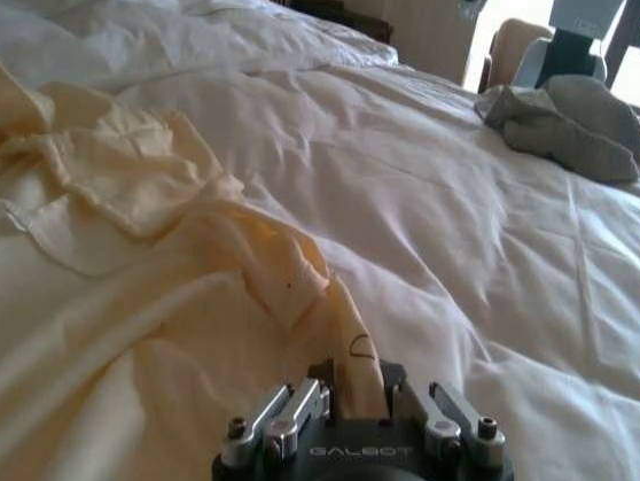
- 3D dist the spot at pixel (29, 374) to the spot at pixel (157, 145): 23.2 centimeters
- the spot at pixel (351, 124) z distance from camera: 64.5 centimeters
- range to the spot at pixel (108, 142): 34.2 centimeters
- far object the spot at pixel (29, 374) vs the spot at pixel (211, 62): The spot at pixel (211, 62)
- camera distance difference the spot at pixel (157, 145) vs the spot at pixel (200, 372): 17.8 centimeters
- the spot at pixel (427, 32) depth: 299.8 centimeters
- 3D distance between the spot at pixel (427, 32) and the spot at pixel (351, 124): 272.0 centimeters
